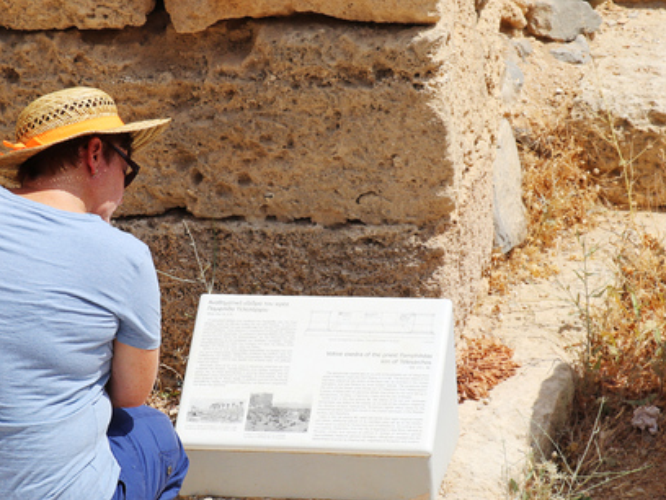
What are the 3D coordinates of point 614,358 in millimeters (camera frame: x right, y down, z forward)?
(1001, 386, 4085)

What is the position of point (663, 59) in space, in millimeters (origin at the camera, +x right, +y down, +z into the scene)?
(1587, -912, 5559)

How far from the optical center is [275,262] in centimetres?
406

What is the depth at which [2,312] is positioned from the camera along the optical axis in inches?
106

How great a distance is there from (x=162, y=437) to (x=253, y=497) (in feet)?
1.65

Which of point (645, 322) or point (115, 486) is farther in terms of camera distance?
point (645, 322)

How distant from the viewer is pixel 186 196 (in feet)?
13.2

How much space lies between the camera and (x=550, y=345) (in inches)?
167

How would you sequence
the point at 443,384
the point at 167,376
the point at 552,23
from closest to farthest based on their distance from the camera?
the point at 443,384 → the point at 167,376 → the point at 552,23

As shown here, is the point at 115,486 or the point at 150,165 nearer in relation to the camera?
the point at 115,486

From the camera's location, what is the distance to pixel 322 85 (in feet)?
12.3

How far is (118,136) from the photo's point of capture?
9.94ft

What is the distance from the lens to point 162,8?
3.84 m

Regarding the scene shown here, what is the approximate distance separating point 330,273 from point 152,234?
2.12 feet

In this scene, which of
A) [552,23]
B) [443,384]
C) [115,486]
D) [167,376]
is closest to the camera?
[115,486]

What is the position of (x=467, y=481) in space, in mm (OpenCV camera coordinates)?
(416, 713, 3535)

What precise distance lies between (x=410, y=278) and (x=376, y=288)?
13cm

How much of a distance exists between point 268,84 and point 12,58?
0.86 metres

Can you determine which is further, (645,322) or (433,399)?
(645,322)

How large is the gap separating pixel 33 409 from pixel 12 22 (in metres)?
1.58

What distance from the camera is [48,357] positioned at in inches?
108

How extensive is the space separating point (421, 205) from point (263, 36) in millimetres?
765

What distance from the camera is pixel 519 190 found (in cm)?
510
